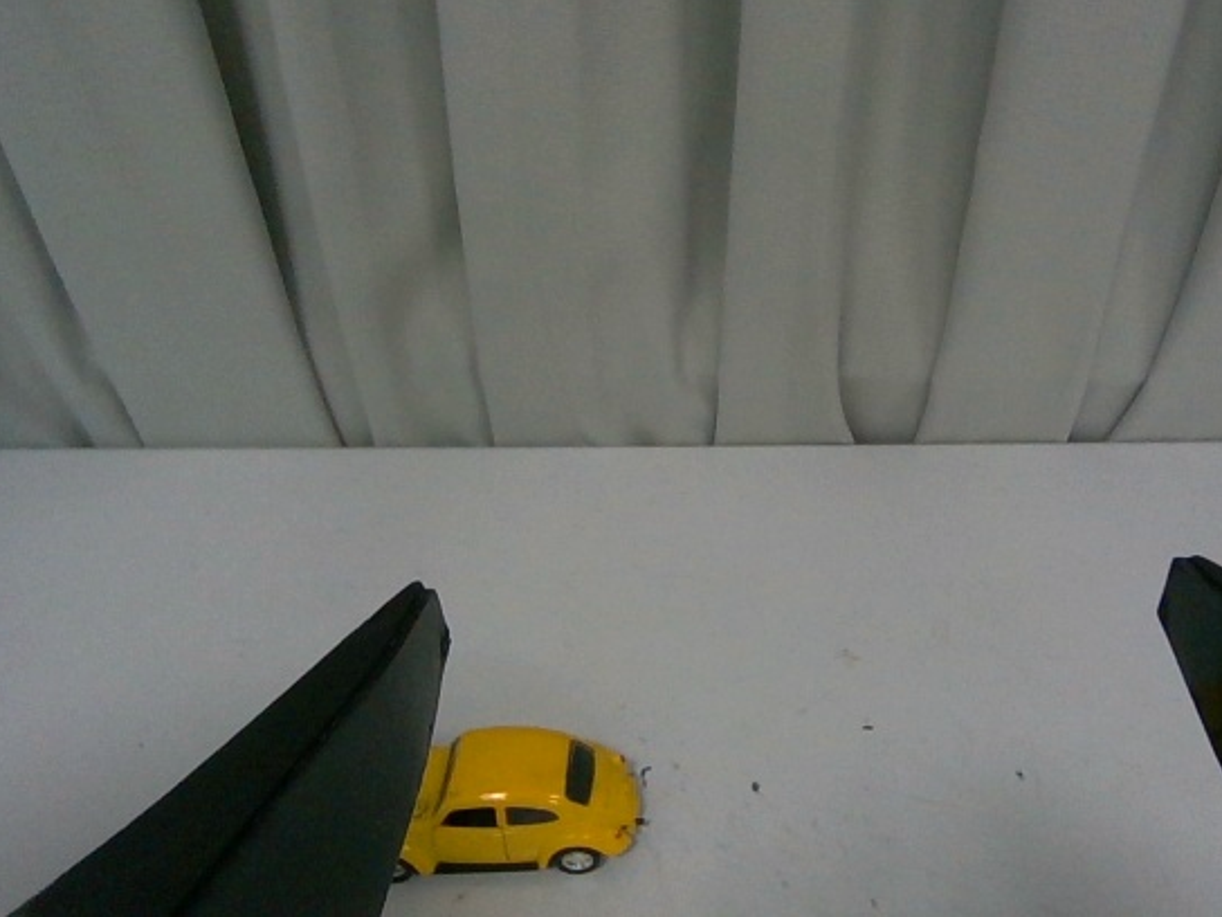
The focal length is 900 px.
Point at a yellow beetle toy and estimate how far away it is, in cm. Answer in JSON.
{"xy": [517, 803], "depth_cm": 31.1}
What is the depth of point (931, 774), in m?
0.371
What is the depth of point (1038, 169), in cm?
43.3
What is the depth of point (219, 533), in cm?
50.9
